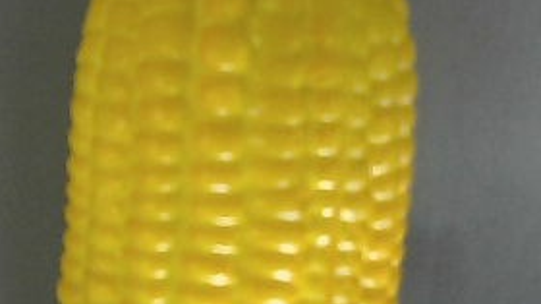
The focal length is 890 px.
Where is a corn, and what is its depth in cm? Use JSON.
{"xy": [244, 109], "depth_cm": 11.6}
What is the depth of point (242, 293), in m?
0.118
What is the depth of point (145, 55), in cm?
12.0
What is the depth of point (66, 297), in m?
0.133
